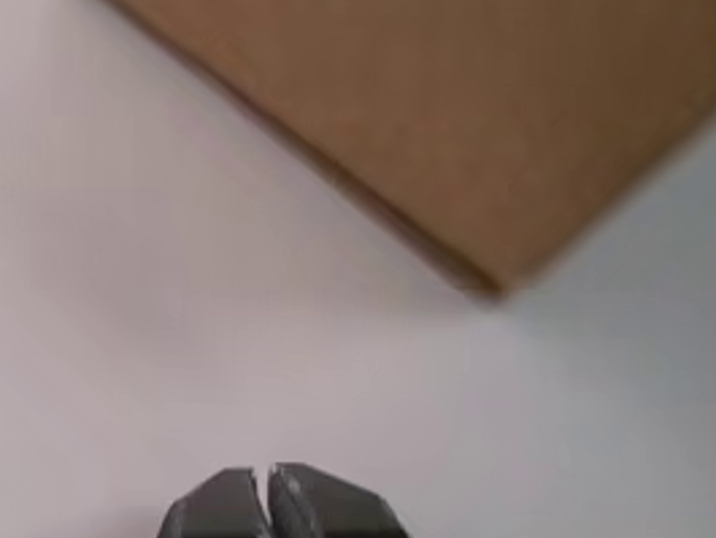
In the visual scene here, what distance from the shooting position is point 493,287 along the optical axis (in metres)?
0.14

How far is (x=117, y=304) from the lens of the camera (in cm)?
11.3

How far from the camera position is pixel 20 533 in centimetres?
9.4

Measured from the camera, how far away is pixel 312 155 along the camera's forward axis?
0.14 metres

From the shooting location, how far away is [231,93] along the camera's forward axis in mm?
135

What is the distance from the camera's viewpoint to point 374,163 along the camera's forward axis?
0.13m

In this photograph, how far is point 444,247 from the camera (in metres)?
0.14

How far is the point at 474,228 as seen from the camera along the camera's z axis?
0.13 meters

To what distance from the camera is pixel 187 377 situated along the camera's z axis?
0.369ft
